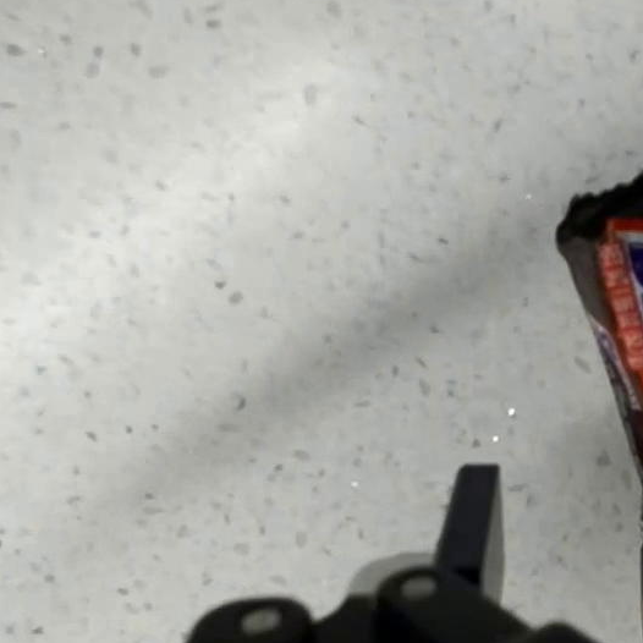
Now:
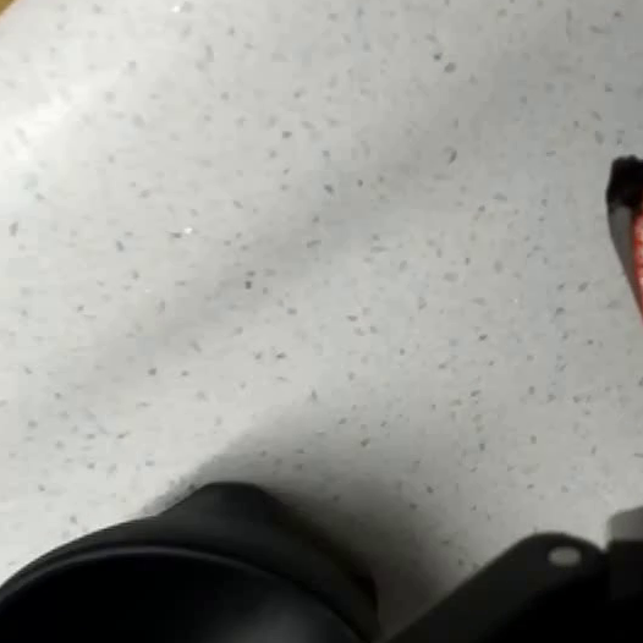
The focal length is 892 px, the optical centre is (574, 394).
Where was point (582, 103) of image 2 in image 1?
[399, 347]
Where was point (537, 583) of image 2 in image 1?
on the gripper
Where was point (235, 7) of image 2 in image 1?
out of view
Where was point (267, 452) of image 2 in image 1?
out of view
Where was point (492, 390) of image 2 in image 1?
out of view
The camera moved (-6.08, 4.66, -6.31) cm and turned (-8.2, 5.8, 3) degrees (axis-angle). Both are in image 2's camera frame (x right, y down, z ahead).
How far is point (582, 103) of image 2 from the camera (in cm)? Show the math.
In image 1: (399, 347)
Lens distortion: small
Without the rotation = (399, 347) rotated by (8.2, -5.8, -3) degrees = (293, 226)
Parallax in x = 293 - 582 = -289 px
Pixels from centre = 293 - 574 = -281 px
Depth = (focal length * move right - pixels from centre * move ahead) / parallax = (892 * (-6.08) - (-281) * (-6.31)) / (-289) = (-5423.36 - 1773.11) / (-289) = -7196.47 / (-289) = 24.9 cm
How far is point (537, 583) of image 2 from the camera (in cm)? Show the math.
In image 1: it moves with the camera, so can't triangulate
Depth by eye ≈ 11.4 cm
